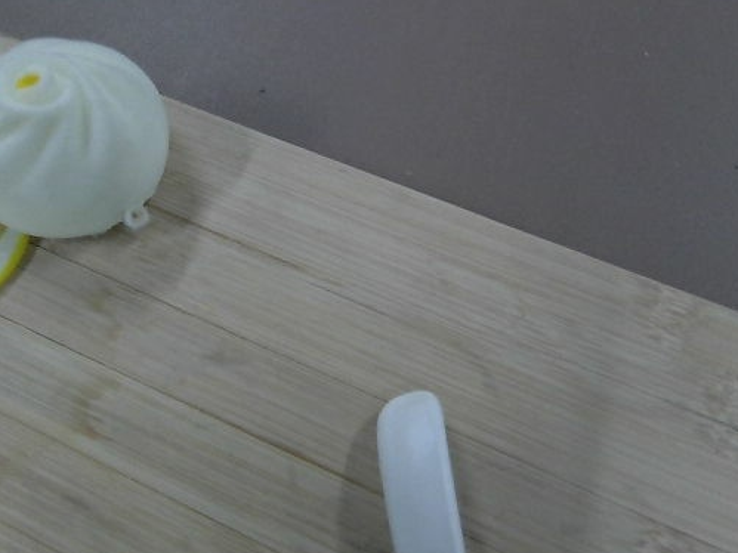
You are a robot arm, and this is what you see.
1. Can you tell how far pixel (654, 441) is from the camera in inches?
Roughly 6.9 inches.
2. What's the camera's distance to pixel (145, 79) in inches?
Roughly 8.0 inches.
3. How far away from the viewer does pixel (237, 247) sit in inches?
Roughly 8.1 inches.
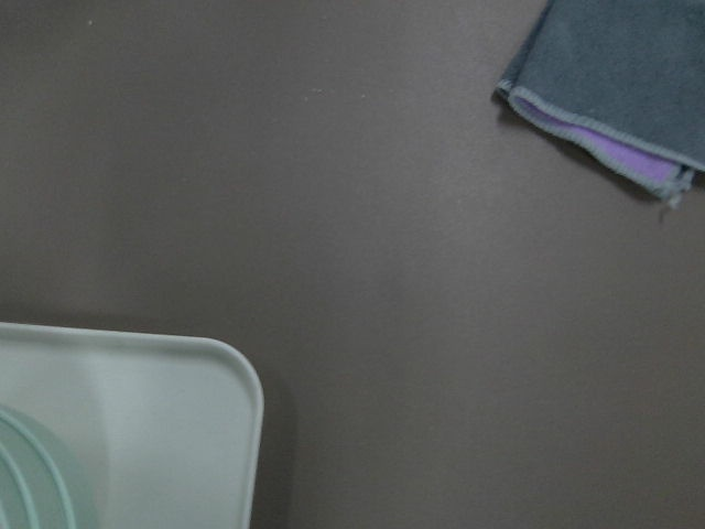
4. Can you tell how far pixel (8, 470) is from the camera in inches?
Roughly 9.5 inches.
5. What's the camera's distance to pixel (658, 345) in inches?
Roughly 10.8 inches.
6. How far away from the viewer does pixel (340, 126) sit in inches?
Roughly 11.8 inches.
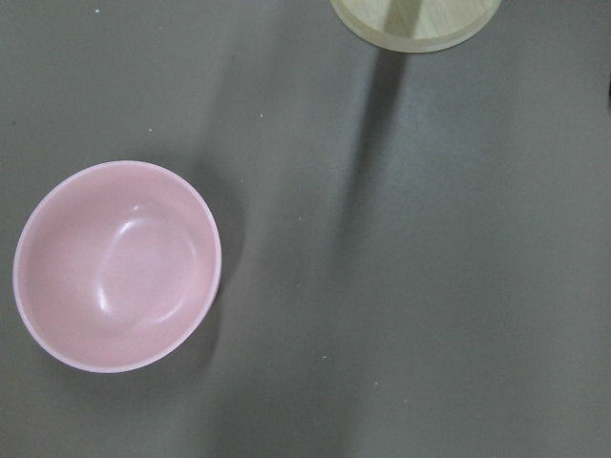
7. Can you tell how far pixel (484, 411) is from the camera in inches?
Roughly 11.8 inches.
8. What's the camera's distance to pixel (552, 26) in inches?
Roughly 14.2 inches.
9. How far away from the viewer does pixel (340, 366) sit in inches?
Roughly 12.2 inches.
